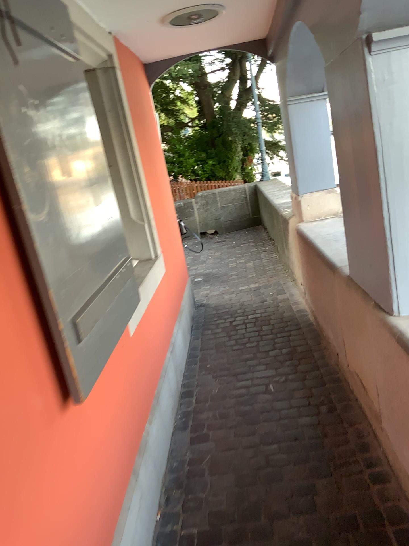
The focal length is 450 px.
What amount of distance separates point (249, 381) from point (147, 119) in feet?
6.97

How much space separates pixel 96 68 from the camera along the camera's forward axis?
2.56m

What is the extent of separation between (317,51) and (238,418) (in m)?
2.43

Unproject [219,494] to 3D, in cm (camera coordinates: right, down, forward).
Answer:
(6, 96, 195)

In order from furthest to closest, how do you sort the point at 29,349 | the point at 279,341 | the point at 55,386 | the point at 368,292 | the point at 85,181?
1. the point at 279,341
2. the point at 368,292
3. the point at 85,181
4. the point at 55,386
5. the point at 29,349

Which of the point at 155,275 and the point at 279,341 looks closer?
the point at 155,275

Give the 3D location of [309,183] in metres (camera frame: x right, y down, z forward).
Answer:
(0.84, -0.72, 3.69)

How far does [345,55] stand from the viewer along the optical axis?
1.59 metres

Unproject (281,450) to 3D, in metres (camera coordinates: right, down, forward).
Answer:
(0.36, 0.84, 2.14)

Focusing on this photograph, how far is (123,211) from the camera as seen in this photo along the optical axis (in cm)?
242

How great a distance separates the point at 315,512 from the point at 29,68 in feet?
6.06

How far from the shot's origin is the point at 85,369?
51.9 inches

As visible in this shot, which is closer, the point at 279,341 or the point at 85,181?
the point at 85,181

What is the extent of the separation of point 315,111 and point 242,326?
1.77m

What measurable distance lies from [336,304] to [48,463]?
167 cm

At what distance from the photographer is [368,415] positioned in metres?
2.14

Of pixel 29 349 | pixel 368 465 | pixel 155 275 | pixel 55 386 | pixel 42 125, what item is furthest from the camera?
pixel 155 275

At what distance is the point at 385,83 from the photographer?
4.71 ft

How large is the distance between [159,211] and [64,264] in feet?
6.94

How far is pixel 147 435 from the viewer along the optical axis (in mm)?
2033

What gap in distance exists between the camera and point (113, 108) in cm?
279

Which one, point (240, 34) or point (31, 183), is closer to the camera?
point (31, 183)

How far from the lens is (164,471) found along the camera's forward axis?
2.15 m
